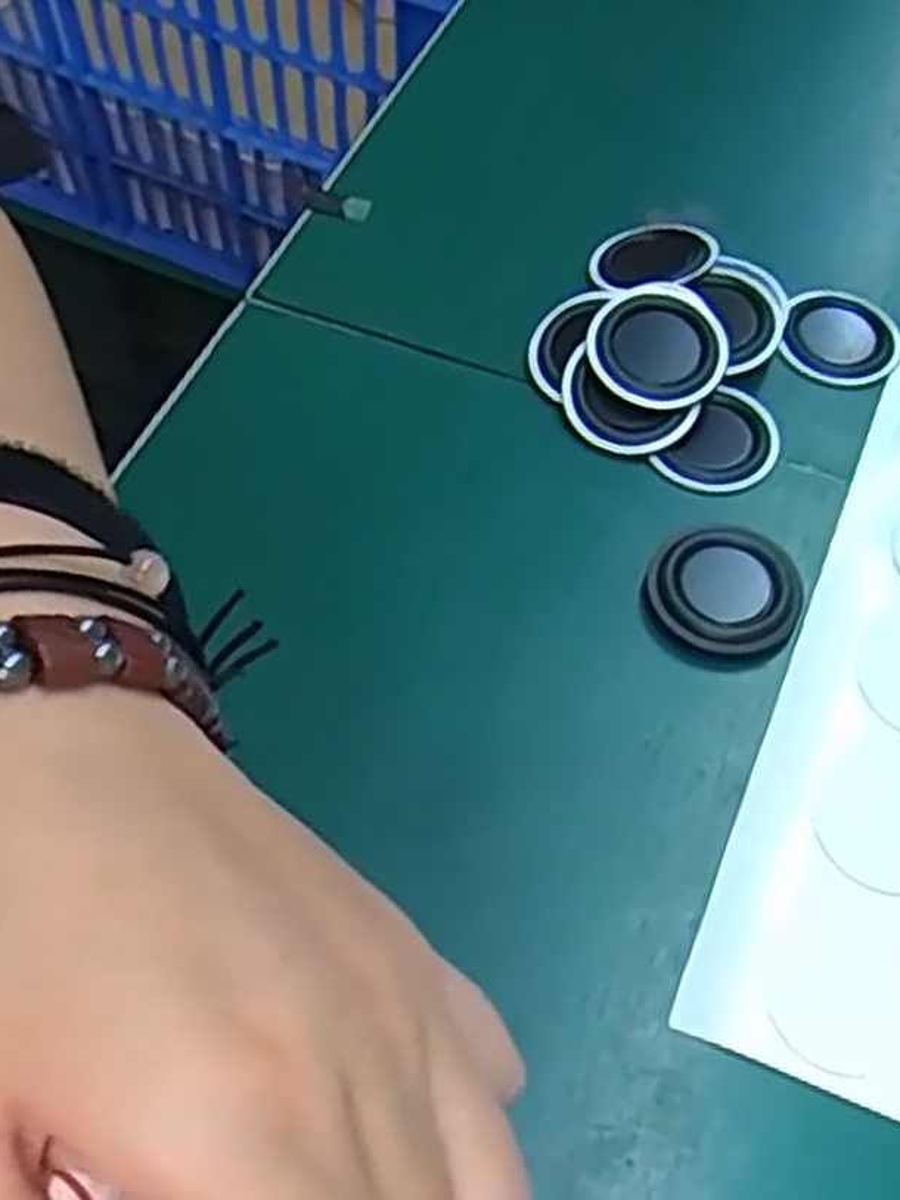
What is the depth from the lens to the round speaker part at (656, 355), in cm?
33.2
